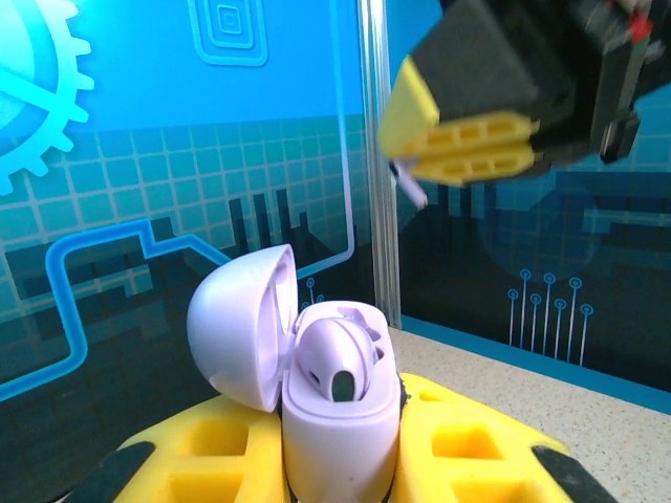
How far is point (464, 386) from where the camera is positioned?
0.601 meters

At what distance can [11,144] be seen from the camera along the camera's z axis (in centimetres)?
40.3

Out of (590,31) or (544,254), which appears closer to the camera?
(590,31)

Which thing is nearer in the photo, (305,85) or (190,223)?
(190,223)

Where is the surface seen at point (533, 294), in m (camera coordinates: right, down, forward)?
(0.320, 0.071, 0.658)

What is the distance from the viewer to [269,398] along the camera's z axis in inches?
2.51

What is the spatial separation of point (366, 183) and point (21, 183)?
539mm

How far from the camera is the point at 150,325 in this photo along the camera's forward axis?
1.723 feet

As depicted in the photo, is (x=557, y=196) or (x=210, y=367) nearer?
(x=210, y=367)

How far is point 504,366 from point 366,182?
40.4 centimetres

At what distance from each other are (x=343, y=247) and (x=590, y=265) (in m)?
0.400

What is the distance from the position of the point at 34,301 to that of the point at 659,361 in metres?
0.786

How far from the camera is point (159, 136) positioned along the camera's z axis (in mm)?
506

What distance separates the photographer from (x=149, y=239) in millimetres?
512

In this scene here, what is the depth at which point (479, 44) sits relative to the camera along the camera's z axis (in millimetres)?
152

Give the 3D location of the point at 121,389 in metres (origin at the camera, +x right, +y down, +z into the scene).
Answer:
(-0.269, 0.174, 0.507)

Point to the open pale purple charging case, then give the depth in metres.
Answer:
(338, 419), 0.059 metres

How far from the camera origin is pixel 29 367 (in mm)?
436
